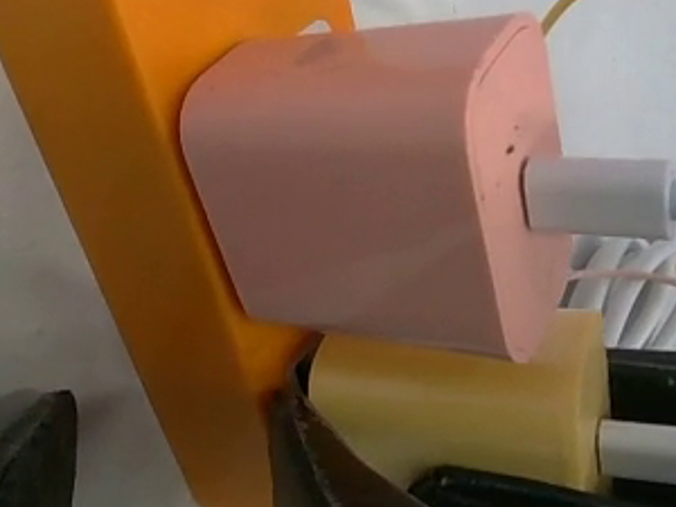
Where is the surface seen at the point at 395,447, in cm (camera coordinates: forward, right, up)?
(13.9, 0.9, -3.0)

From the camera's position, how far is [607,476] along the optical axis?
0.490 ft

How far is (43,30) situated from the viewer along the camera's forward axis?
4.73 inches

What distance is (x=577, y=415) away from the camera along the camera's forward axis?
128 millimetres

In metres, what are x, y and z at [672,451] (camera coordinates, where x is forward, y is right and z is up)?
(0.140, 0.050, -0.030)

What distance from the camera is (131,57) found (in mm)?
114

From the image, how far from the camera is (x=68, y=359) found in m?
0.149

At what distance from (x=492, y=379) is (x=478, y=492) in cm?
1.7

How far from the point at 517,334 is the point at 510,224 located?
16 millimetres

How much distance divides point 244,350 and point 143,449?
0.136 ft

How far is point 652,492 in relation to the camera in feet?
0.517

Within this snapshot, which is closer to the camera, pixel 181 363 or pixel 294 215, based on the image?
pixel 294 215

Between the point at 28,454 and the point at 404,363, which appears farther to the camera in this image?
the point at 404,363

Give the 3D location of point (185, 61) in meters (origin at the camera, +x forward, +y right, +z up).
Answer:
(0.121, -0.021, 0.027)

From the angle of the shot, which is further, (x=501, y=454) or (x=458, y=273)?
(x=501, y=454)

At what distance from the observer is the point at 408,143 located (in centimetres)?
10.2

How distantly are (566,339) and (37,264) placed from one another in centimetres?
8.4

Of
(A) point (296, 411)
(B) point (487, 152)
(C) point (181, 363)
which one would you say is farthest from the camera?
(C) point (181, 363)

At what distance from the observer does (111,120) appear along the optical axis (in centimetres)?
12.3

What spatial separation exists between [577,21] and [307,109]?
231mm

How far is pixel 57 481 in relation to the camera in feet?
0.400

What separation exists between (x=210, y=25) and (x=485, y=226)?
4.9cm

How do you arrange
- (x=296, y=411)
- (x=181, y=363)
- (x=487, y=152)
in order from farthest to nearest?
(x=181, y=363), (x=296, y=411), (x=487, y=152)
